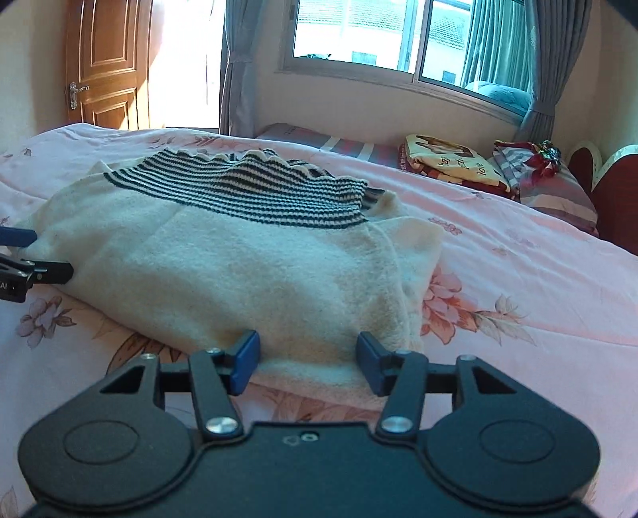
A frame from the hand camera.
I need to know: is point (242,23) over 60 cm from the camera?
yes
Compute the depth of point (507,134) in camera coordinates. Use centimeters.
It's roughly 143.3 cm from the lens.
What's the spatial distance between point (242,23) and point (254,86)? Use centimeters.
About 45.6 cm apart.
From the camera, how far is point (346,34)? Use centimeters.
I'd estimate 148.0 cm.
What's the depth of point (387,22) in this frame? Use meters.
Its depth is about 1.362 m.
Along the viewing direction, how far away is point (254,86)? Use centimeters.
I'd say 163.3 cm.
